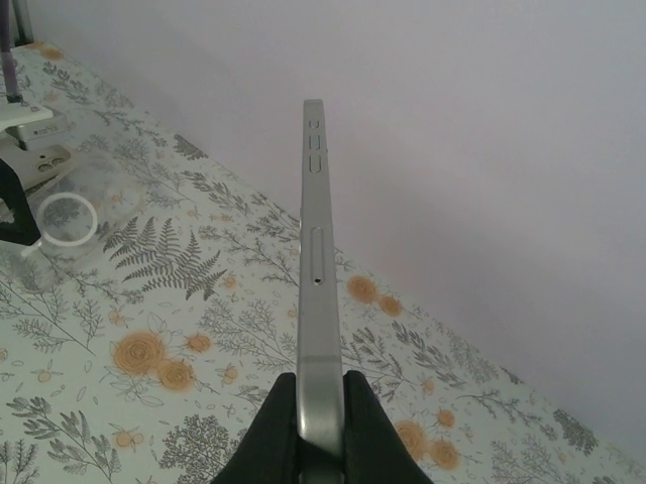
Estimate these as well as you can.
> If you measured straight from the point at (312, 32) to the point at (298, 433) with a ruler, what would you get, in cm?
Somewhere around 42.7 centimetres.
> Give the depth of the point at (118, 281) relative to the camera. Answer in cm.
44.3 centimetres, roughly.
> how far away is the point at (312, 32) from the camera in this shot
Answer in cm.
The point at (312, 32) sits about 42.8 centimetres away.
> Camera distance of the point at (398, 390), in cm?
46.9 centimetres, roughly.
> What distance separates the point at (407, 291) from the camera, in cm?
It's 55.2 centimetres away.
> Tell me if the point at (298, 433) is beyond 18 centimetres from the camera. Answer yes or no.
no
